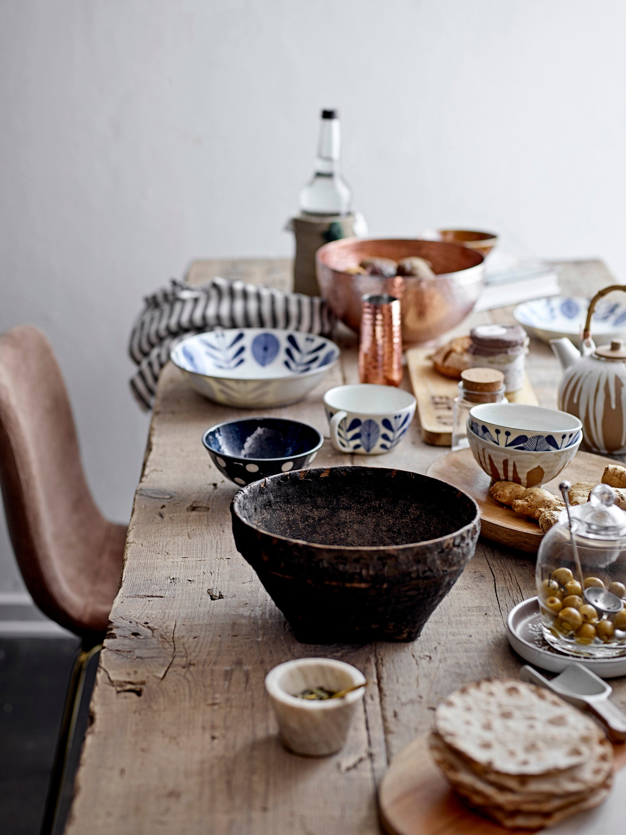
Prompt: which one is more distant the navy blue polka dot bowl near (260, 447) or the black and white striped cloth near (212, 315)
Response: The black and white striped cloth is further.

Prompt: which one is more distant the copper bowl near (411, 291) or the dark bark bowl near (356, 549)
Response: The copper bowl is further.

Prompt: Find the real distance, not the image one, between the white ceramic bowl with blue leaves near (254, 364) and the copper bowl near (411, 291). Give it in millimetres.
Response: 261 mm or so.

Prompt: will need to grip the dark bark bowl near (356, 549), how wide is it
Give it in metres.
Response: 0.241 m or so.

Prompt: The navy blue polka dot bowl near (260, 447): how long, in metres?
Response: It's about 0.145 m long.

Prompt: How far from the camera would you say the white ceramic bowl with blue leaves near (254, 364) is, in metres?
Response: 1.893 m from the camera.

